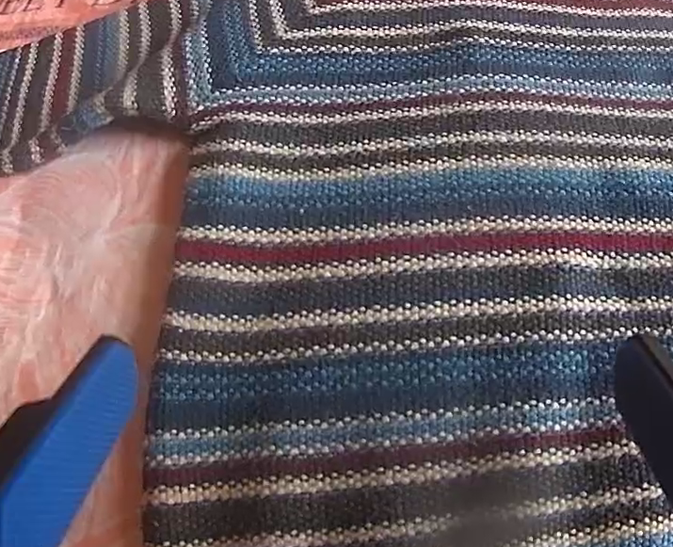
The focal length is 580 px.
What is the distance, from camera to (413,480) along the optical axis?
0.25 metres

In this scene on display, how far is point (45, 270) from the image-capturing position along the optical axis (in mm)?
337

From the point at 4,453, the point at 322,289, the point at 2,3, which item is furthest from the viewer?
the point at 2,3

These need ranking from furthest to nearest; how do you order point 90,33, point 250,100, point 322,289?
1. point 90,33
2. point 250,100
3. point 322,289

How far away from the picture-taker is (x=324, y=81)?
0.35 m

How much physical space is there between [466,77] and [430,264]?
0.414 feet

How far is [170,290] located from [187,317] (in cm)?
1.8

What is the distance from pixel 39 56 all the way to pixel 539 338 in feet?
1.45

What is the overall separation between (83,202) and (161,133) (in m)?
0.07

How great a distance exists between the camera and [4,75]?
424 mm

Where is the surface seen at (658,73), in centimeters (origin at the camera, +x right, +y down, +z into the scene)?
(21.1, -12.5, 32.0)

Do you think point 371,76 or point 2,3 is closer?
point 371,76

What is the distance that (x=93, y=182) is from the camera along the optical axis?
364mm

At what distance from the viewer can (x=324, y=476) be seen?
25.6 centimetres

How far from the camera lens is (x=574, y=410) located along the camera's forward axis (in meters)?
0.25

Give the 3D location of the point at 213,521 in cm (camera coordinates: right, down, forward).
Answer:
(-5.8, 11.7, 25.1)

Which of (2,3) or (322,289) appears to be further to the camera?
(2,3)

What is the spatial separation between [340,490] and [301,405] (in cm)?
4.5

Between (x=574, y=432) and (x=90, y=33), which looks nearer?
(x=574, y=432)

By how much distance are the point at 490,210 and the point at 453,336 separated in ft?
0.24

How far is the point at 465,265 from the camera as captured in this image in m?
0.29

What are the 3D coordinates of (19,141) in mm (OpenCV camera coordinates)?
(-241, -90, 382)

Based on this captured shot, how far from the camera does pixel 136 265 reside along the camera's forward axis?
329mm
